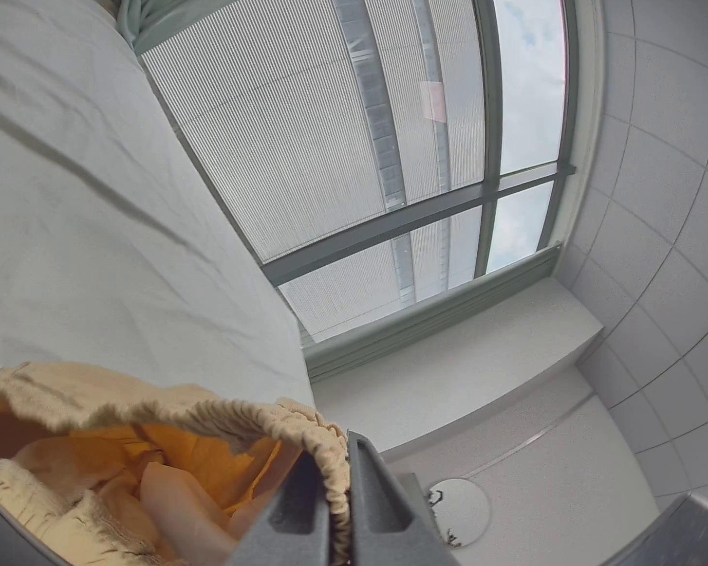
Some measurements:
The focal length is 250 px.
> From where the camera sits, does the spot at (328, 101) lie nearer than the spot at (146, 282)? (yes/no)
no
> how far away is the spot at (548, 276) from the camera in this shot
around 239.1cm
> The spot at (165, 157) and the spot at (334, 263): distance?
around 107.0cm
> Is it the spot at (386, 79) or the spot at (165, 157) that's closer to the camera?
the spot at (165, 157)
